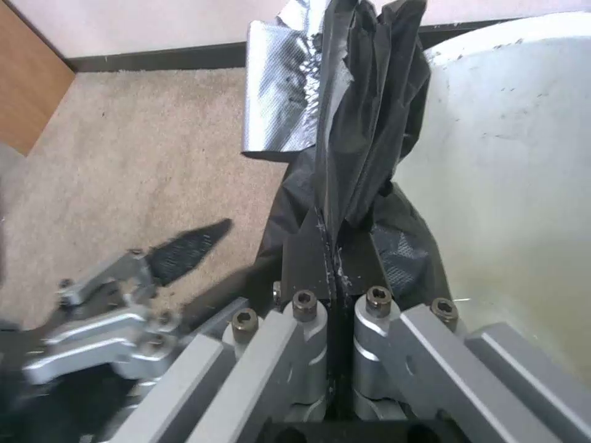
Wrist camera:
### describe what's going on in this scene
a metal gripper in the foreground is pinching some bunched-up black plastic with a shiny silver piece near the top. a second, blurry gripper is at the lower left over beige carpet, and a large pale rounded surface fills the right side. there's a pinkish-white wall with a dark baseboard at the back and something wooden in the top left corner.

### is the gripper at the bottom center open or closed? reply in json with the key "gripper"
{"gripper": "closed"}

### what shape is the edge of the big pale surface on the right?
its edge is curved, like part of a circle.

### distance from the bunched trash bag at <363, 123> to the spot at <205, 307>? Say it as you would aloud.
Ten centimetres.

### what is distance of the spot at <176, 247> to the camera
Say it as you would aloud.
Twenty-two centimetres.

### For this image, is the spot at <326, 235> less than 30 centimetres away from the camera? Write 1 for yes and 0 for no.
1

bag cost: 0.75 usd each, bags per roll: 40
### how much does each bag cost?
each bag costs 0.75 usd.

